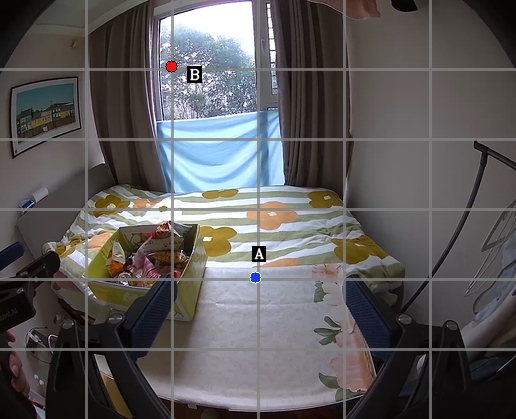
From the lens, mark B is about 1.256 m away.
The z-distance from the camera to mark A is 0.539 m.
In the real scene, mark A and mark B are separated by 1.887 m, point to point.
